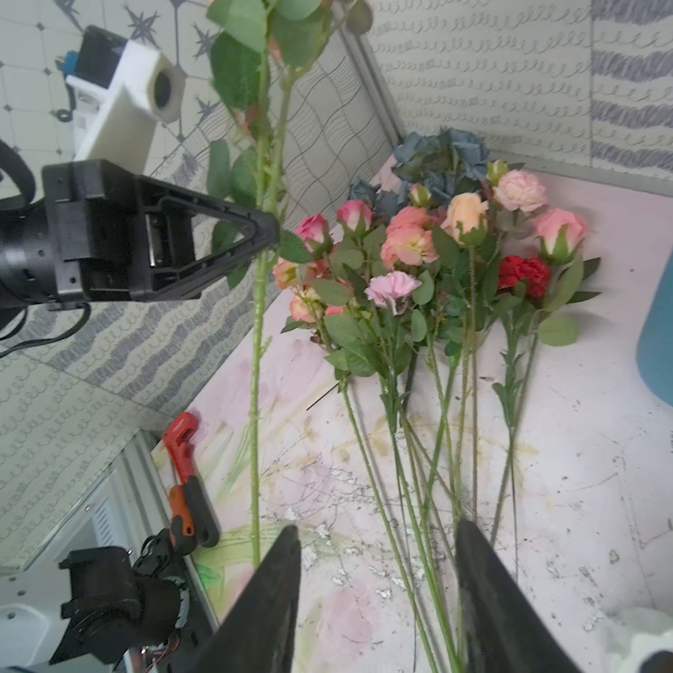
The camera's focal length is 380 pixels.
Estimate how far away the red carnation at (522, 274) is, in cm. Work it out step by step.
Actual span ≈ 5.5 cm
Edges: (499, 268), (549, 282)
Apparent span = √((549 − 499)² + (282 − 268)²) = 52 px
Distance = focal length × actual span ÷ apparent span = 380 × 5.5 ÷ 52 = 40.2 cm
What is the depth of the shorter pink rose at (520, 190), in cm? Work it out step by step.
Actual span ≈ 5.9 cm
Edges: (495, 188), (546, 193)
Apparent span = √((546 − 495)² + (193 − 188)²) = 51 px
Distance = focal length × actual span ÷ apparent span = 380 × 5.9 ÷ 51 = 44.0 cm
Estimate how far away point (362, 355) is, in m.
0.48
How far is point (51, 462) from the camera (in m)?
0.61
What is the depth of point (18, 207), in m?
0.21
